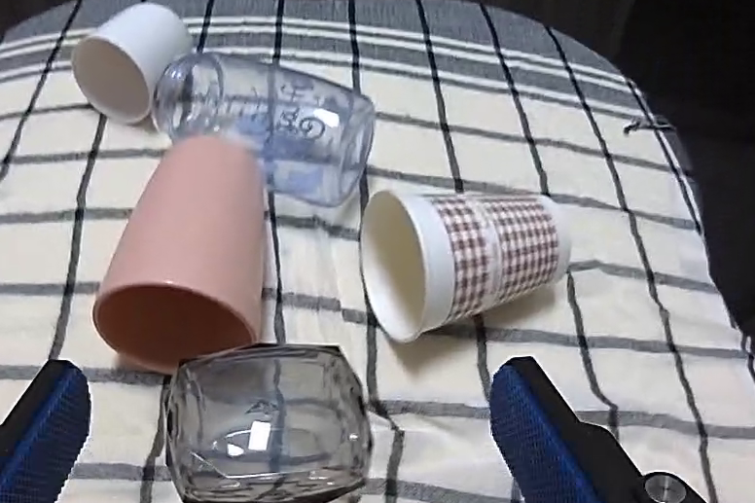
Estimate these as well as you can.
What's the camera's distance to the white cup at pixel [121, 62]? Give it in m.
0.363 m
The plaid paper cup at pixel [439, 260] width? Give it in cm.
5.7 cm
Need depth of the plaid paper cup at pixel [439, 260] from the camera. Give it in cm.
25.3 cm
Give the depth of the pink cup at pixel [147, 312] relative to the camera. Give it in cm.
26.3 cm
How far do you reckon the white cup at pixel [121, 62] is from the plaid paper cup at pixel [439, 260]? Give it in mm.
234 mm
